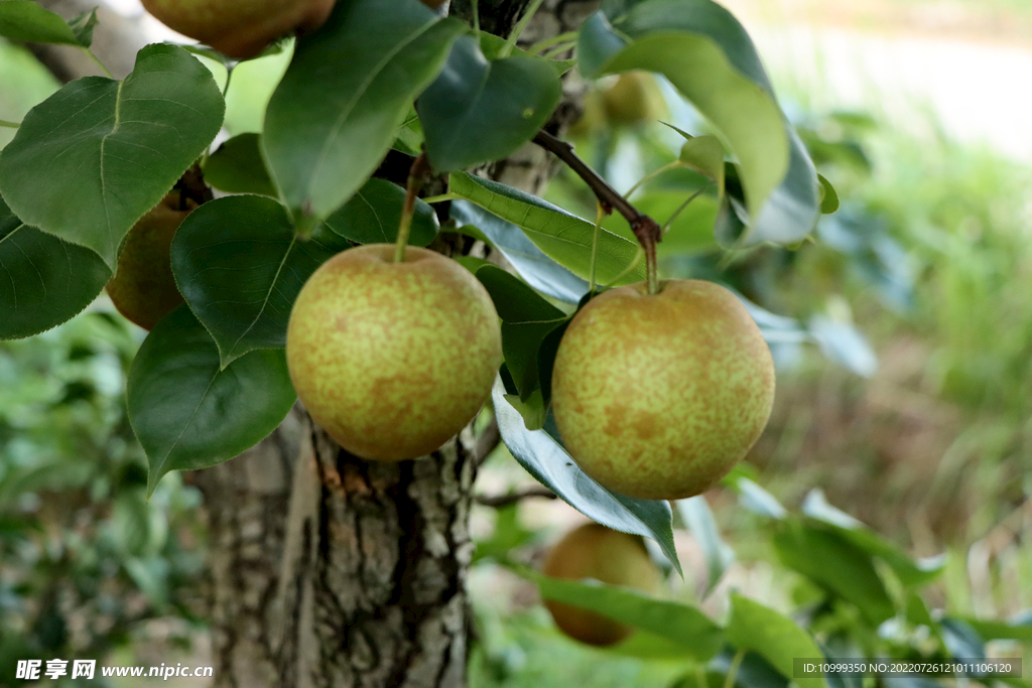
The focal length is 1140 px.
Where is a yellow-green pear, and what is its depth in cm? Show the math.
Location: (661, 387)
Edge pixels: (576, 461), (748, 314)
Size in pixels = sqrt((748 - 576)^2 + (461 - 314)^2) = 226 px
Real size ≈ 7.9 cm
Distance from the camera = focal length * real size / size in pixels = 1140 * 7.9 / 226 = 39.8 cm
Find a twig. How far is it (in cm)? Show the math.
Location: (610, 202)
Edge pixels: (544, 130), (657, 291)
Size in pixels = sqrt((657 - 544)^2 + (291 - 130)^2) = 197 px
Real size ≈ 7.2 cm
Distance from the camera = focal length * real size / size in pixels = 1140 * 7.2 / 197 = 41.7 cm
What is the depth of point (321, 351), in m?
0.38
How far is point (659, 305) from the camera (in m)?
0.40
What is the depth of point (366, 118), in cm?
35.9
